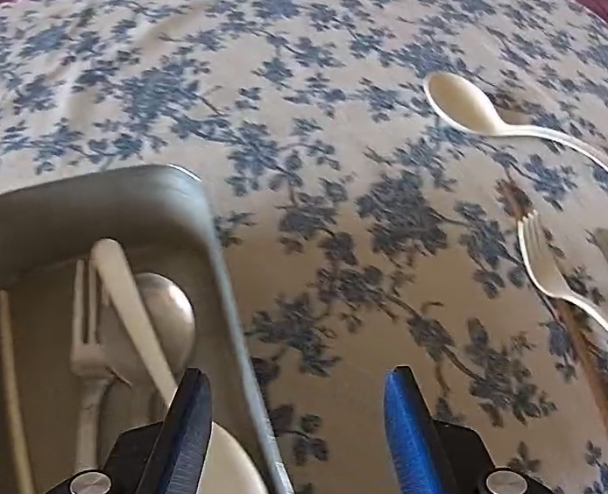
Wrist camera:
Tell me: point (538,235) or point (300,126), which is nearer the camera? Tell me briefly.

Point (538,235), by the look of it.

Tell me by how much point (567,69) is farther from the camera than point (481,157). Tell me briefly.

11.3 centimeters farther.

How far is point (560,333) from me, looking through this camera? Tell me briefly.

Around 25.6 centimeters.

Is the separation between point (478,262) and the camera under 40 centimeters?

yep

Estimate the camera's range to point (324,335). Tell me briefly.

Close to 25.0 centimeters.

